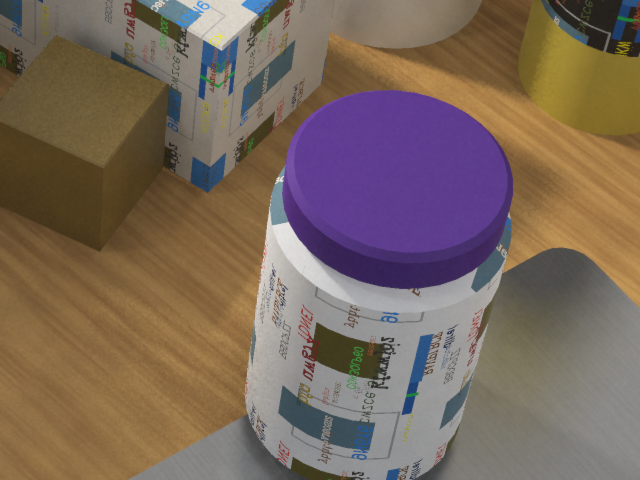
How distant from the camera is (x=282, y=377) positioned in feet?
1.990

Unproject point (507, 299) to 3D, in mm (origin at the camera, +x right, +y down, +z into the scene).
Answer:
(62, 20, 693)

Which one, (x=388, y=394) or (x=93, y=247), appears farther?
(x=93, y=247)

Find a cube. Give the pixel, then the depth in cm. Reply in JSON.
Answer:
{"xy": [80, 141], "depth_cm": 66.0}

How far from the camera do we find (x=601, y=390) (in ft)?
2.208

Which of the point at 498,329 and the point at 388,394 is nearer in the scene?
the point at 388,394

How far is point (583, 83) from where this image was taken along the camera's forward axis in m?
0.730

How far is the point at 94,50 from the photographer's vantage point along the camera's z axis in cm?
69.6

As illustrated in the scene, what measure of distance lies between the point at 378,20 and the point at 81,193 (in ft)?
0.468

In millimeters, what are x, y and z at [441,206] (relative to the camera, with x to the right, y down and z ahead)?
(33, -9, 563)

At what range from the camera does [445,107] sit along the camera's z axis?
586mm

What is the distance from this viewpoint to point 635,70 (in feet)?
2.365

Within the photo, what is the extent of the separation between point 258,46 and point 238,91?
0.055ft

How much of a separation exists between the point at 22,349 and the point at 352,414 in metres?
0.119

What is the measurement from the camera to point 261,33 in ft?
2.214

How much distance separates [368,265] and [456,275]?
0.083ft

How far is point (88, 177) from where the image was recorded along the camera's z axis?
0.662 meters

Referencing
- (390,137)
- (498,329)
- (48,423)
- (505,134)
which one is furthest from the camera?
(505,134)
